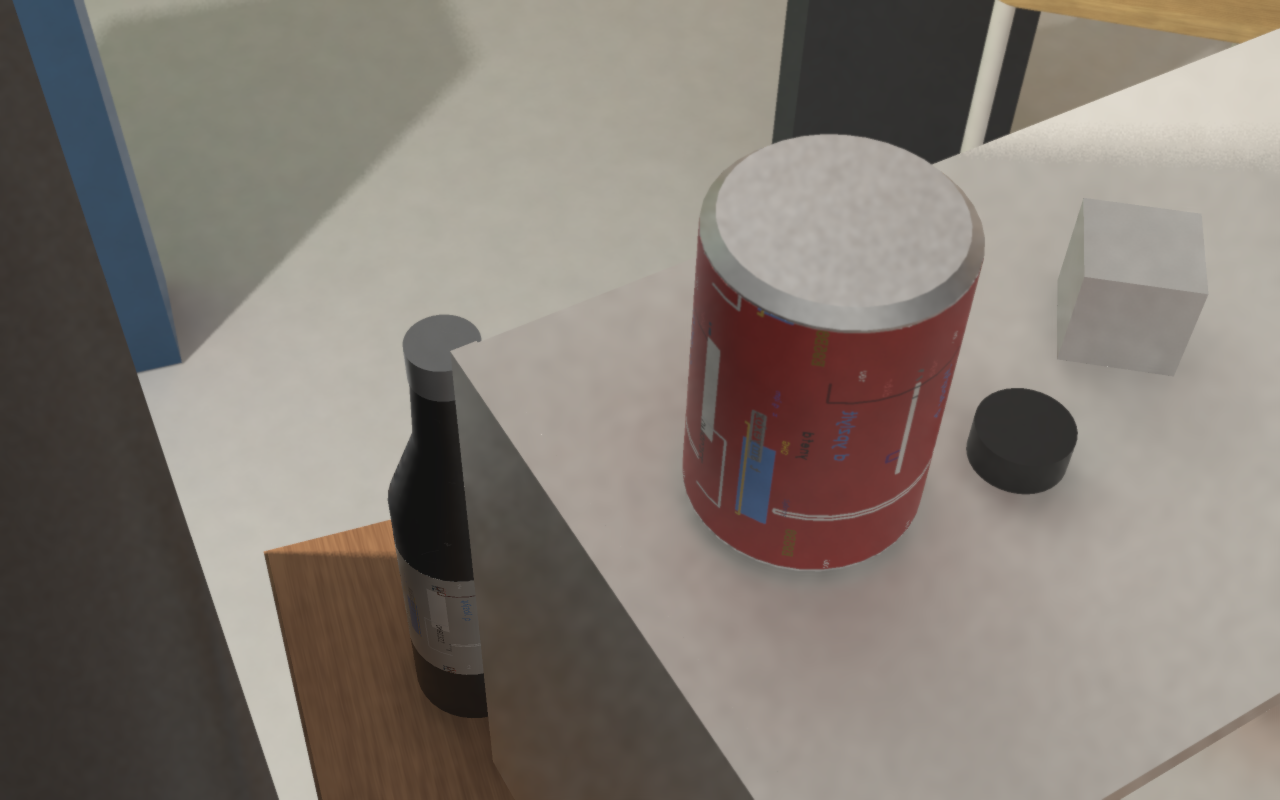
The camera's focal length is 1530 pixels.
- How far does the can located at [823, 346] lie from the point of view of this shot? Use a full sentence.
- In this image, the depth of the can located at [823, 346] is roughly 14.9 inches.
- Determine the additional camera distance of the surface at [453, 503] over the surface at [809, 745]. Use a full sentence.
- The distance from the camera to the surface at [453, 503] exceeds that to the surface at [809, 745] by 8.1 inches.
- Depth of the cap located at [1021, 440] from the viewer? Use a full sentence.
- The distance from the camera to the cap located at [1021, 440] is 18.6 inches.
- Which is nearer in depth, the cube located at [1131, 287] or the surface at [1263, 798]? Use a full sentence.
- Looking at the cube located at [1131, 287] and the surface at [1263, 798], the camera sits closer to the cube located at [1131, 287].
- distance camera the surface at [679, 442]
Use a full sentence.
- The range from the camera to the surface at [679, 442] is 19.2 inches.
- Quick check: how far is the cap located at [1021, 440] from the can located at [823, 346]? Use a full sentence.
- The cap located at [1021, 440] and the can located at [823, 346] are 4.7 inches apart.
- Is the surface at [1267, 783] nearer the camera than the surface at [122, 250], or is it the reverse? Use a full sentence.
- Comparing the surface at [1267, 783] and the surface at [122, 250], the smaller distance from the camera belongs to the surface at [1267, 783].
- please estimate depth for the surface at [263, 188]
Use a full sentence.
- The z-distance from the camera to the surface at [263, 188] is 93.6 inches.
